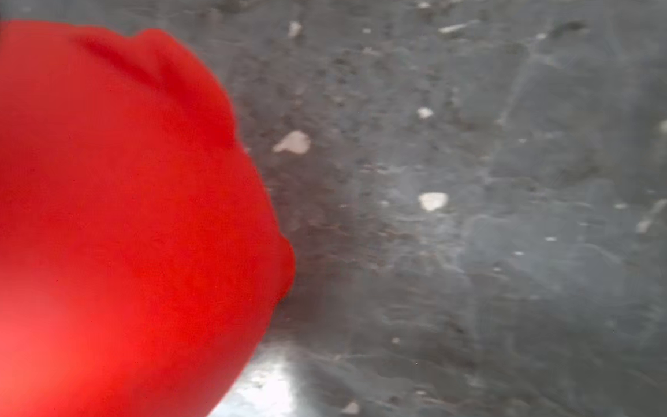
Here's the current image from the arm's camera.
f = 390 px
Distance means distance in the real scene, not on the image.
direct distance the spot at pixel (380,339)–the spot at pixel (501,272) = 4.3 centimetres
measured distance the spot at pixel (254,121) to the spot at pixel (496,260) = 9.5 centimetres
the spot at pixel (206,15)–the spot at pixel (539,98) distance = 12.1 centimetres
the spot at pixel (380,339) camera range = 13.2 centimetres
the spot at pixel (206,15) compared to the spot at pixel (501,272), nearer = the spot at pixel (501,272)
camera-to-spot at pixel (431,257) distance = 13.3 centimetres
